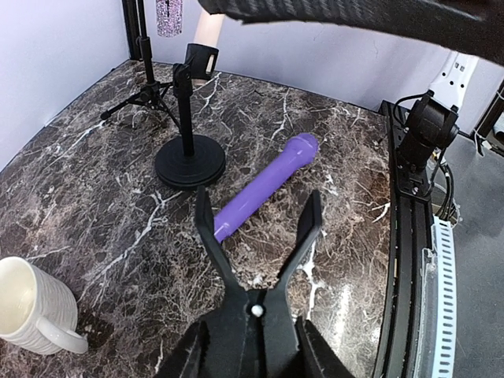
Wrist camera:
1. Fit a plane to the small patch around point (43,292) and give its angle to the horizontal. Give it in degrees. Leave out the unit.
85
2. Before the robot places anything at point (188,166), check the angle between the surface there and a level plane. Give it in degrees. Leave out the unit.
4
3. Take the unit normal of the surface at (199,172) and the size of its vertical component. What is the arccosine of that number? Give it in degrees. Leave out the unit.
5
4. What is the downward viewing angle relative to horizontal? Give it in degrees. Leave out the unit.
51
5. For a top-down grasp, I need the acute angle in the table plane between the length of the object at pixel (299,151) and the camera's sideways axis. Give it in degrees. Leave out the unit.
47
